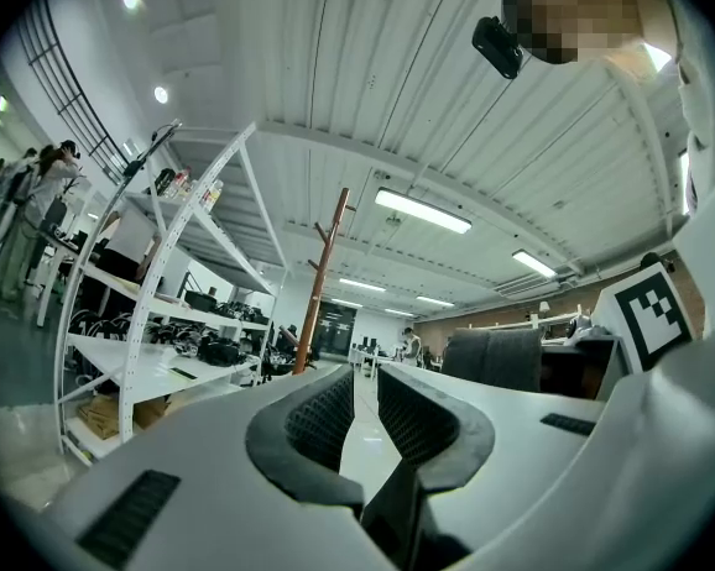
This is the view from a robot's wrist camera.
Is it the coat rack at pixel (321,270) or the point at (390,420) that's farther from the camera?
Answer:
Of the two, the coat rack at pixel (321,270) and the point at (390,420), the farther is the coat rack at pixel (321,270).
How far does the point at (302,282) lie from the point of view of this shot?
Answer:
In camera coordinates, the point at (302,282) has a depth of 17.4 feet.
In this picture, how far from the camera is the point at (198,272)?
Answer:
The camera sees the point at (198,272) at a depth of 13.7 feet.
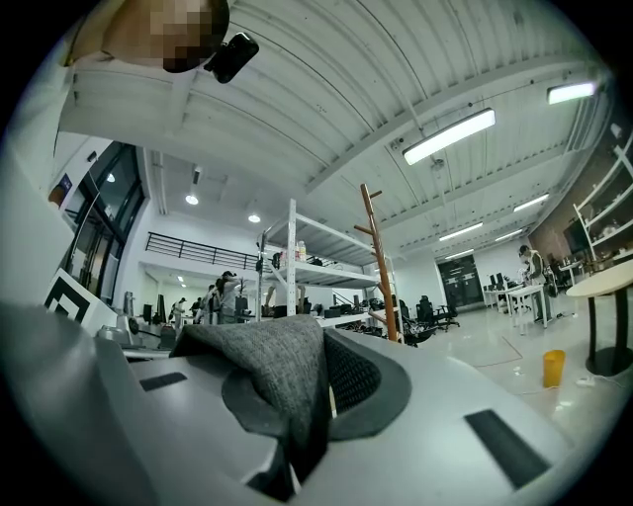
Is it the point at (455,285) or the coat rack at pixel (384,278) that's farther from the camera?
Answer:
Of the two, the point at (455,285) and the coat rack at pixel (384,278), the farther is the point at (455,285).
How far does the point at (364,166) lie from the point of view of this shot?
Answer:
In camera coordinates, the point at (364,166) has a depth of 6.2 feet.
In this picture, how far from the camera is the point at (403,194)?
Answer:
The camera sees the point at (403,194) at a depth of 7.9 feet.
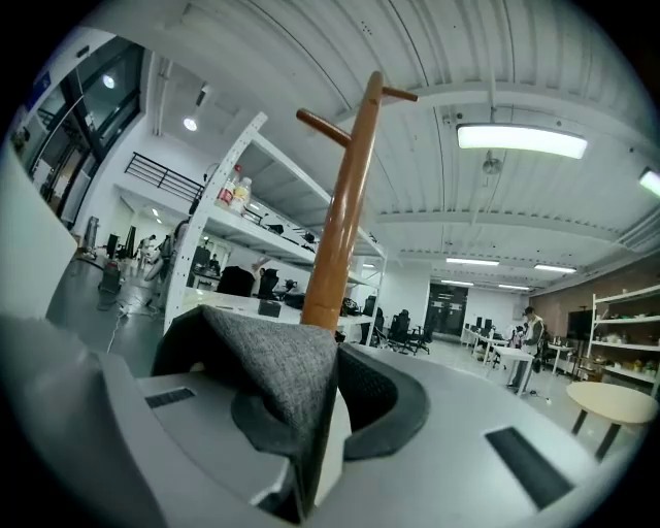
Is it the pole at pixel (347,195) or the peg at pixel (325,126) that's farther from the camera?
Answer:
Of the two, the pole at pixel (347,195) and the peg at pixel (325,126), the farther is the peg.
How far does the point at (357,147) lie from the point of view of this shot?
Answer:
In camera coordinates, the point at (357,147) has a depth of 0.5 feet.
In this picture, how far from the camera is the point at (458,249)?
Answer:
The camera sees the point at (458,249) at a depth of 10.6 feet.
